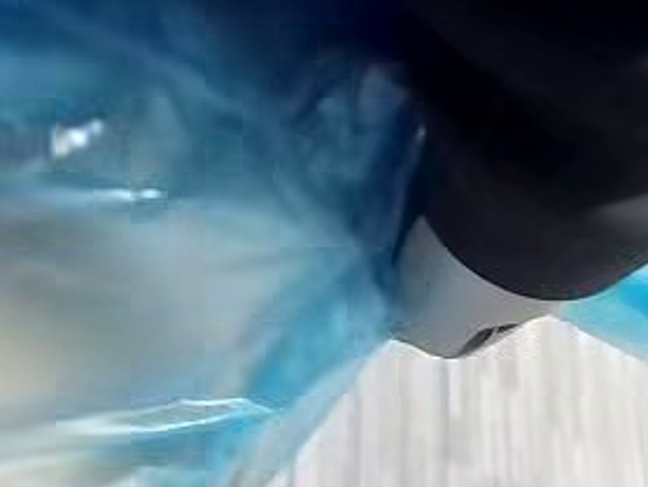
Seen from the camera, the spot at pixel <541, 234> lies at a depth of 85 millimeters.
Weighing the spot at pixel <306, 422> against the spot at pixel <574, 45> for camera distance, the nearer is the spot at pixel <574, 45>.
The camera sees the spot at pixel <374, 415> at a depth of 974 millimeters.
